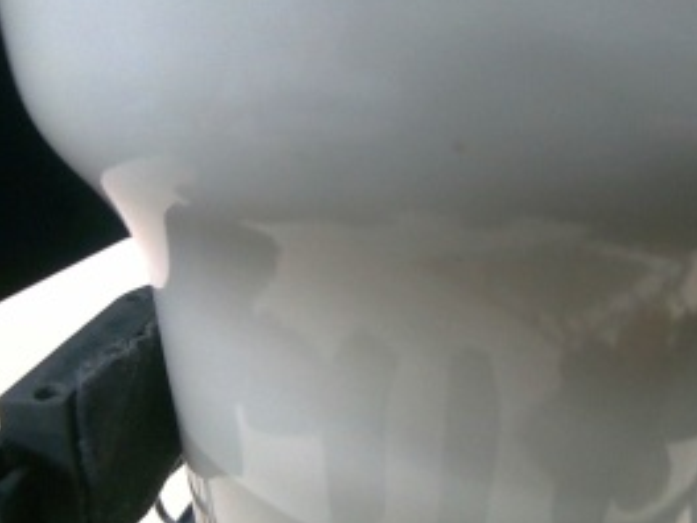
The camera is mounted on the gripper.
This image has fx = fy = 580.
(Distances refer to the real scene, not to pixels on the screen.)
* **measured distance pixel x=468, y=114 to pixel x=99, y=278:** 47cm
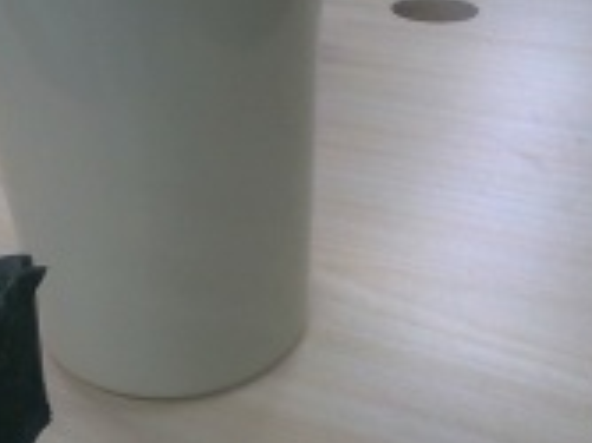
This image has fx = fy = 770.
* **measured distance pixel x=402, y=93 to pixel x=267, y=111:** 21cm
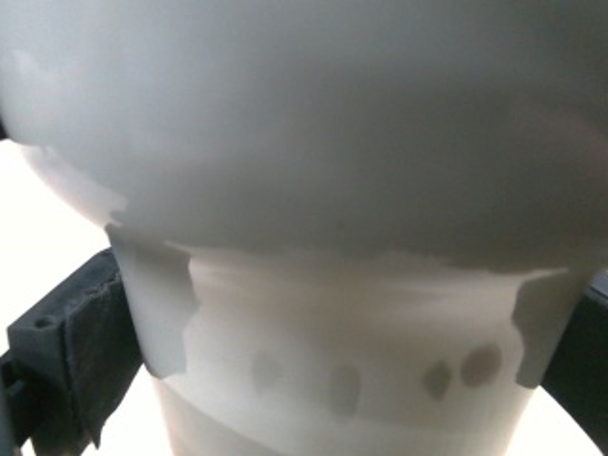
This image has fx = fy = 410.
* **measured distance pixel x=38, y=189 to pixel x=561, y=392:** 46cm
